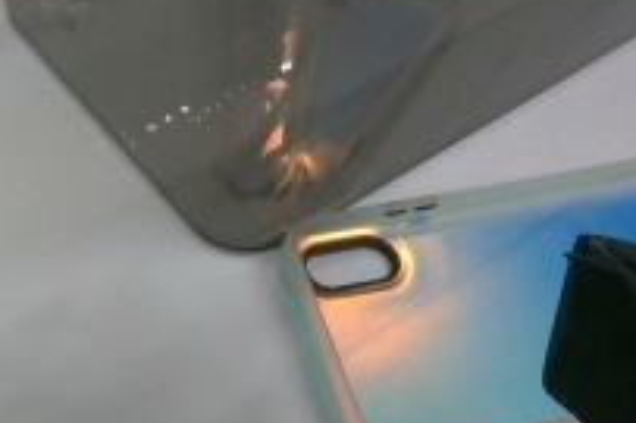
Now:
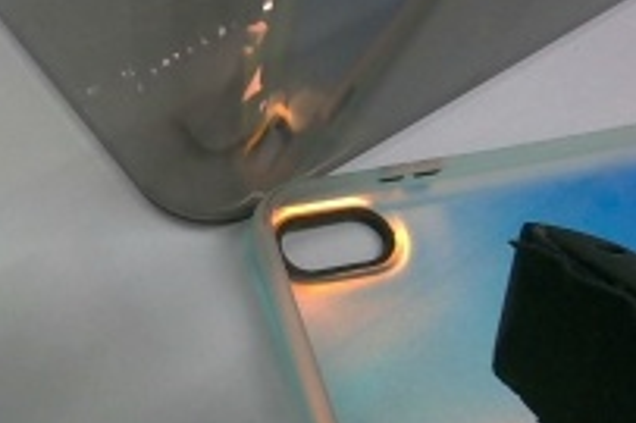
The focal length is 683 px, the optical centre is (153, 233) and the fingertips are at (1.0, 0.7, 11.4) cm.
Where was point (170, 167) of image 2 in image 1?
[213, 206]
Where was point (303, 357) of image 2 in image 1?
[328, 355]
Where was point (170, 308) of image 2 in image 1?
[217, 319]
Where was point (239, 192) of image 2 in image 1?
[271, 225]
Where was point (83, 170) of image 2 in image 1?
[138, 209]
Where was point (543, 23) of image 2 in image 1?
[520, 83]
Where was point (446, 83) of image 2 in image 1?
[439, 133]
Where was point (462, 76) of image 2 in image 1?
[452, 128]
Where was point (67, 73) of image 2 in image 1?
[124, 130]
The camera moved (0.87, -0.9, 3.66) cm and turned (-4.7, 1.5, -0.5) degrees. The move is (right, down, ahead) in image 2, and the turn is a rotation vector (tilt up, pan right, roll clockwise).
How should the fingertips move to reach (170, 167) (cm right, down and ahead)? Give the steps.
Same point in image 1: (213, 206)
Lens distortion: small
With the camera's turn undone = (213, 206) rotated by (4.7, -1.5, 0.5) degrees = (196, 150)
Parallax in x = 196 − 170 = 26 px
Pixels from centre = 196 − 153 = 43 px
Depth = (focal length × move right − pixels from centre × move ahead) / parallax = (683 × 0.87 − 43 × 3.66) / 26 = (594.21 − 157.38) / 26 = 436.83 / 26 = 16.8 cm
Right of the camera = (x − centre x) × depth / focal length = (170 − 153) × 16.8 / 683 = 0.4 cm
Down from the camera = (y − centre y) × depth / focal length = (167 − 233) × 16.8 / 683 = -1.6 cm
Offset = (right, down, depth) − fingertips = (0.4, -1.6, 16.8) − (1.0, 0.7, 11.4) = (-0.6, -2.3, 5.4) cm
Would the fingertips close on that exact spot? no
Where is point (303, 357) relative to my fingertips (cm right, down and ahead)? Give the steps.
Same point in image 1: (328, 355)
Lens distortion: small
With the camera's turn undone = (328, 355) rotated by (4.7, -1.5, 0.5) degrees = (306, 299)
Parallax in y = 299 − 357 = -58 px
Pixels from centre = 299 − 233 = 66 px
Depth = (focal length × move down − pixels from centre × move ahead) / parallax = (683 × (-0.9) − 66 × 3.66) / (-58) = (-614.7 − 241.56) / (-58) = -856.26 / (-58) = 14.8 cm
Right of the camera = (x − centre x) × depth / focal length = (303 − 153) × 14.8 / 683 = 3.3 cm
Down from the camera = (y − centre y) × depth / focal length = (357 − 233) × 14.8 / 683 = 2.7 cm
Offset = (right, down, depth) − fingertips = (3.3, 2.7, 14.8) − (1.0, 0.7, 11.4) = (2.3, 2.0, 3.4) cm
Would the fingertips close on that exact spot? no
